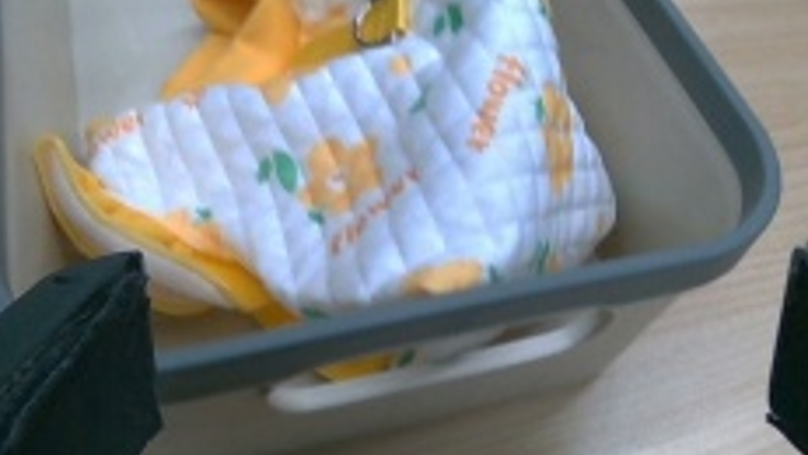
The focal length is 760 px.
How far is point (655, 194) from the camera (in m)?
0.239
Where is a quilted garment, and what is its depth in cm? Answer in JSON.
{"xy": [365, 180], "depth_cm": 21.2}
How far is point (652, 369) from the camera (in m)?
0.258
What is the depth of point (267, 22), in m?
0.275
